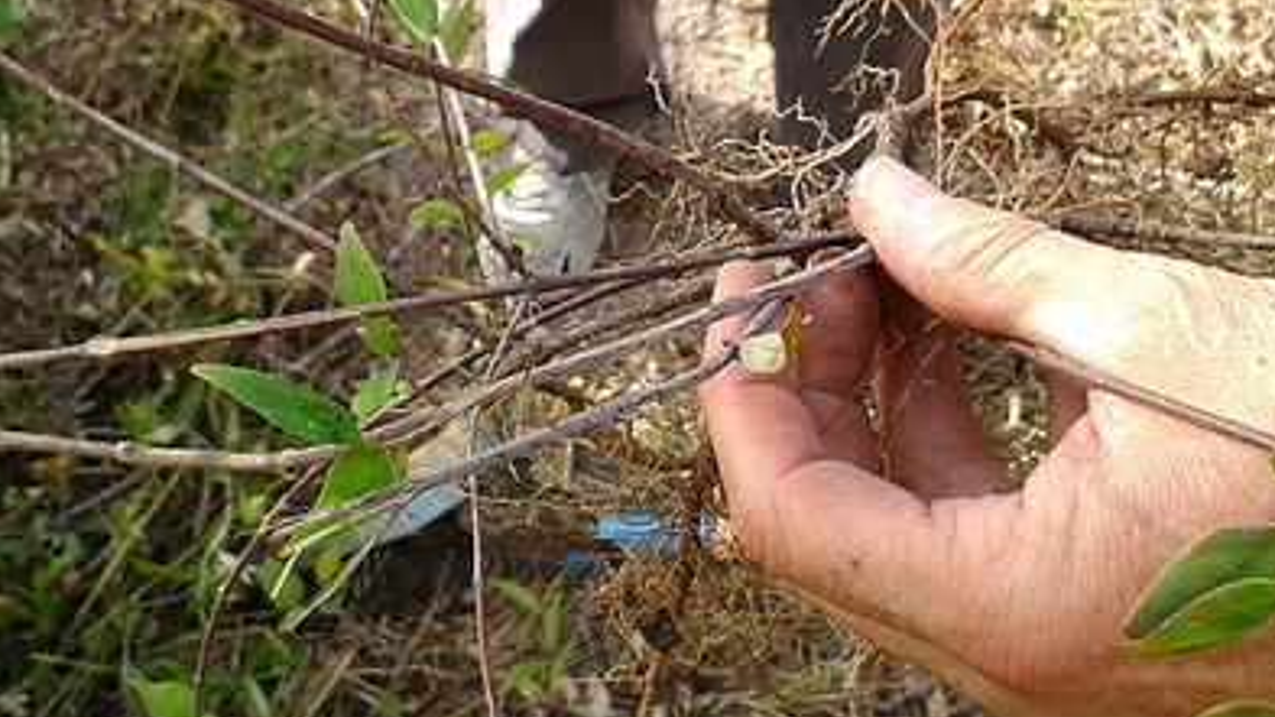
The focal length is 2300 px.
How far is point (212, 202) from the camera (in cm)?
153.0
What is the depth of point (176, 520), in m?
1.374
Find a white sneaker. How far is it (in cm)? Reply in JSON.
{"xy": [549, 218], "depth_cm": 146.0}
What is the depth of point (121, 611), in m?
1.317
